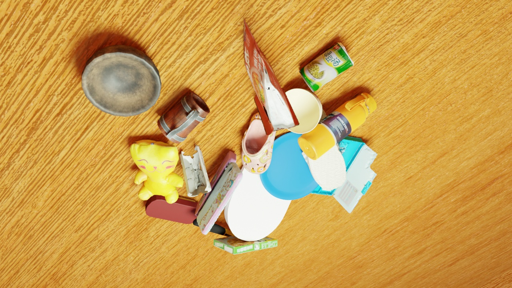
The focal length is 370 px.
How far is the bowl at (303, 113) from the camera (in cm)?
96.8
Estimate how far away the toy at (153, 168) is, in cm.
99.9
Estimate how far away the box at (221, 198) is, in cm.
103.2
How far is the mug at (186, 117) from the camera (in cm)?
89.1
